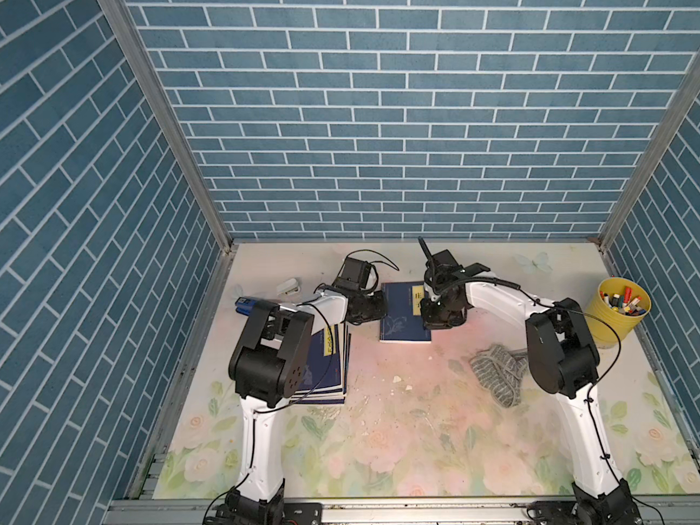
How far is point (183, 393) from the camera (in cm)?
94.2
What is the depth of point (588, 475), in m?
0.65
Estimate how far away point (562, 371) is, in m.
0.60
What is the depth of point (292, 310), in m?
0.61
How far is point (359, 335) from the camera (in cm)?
101.4
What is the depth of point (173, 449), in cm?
84.0
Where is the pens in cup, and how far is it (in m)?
(624, 304), 0.959 m
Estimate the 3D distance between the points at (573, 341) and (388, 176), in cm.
66.9
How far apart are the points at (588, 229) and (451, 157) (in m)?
0.52
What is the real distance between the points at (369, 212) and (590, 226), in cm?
68.7
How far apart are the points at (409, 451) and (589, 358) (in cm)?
43.0
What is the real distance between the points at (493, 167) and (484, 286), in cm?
46.5
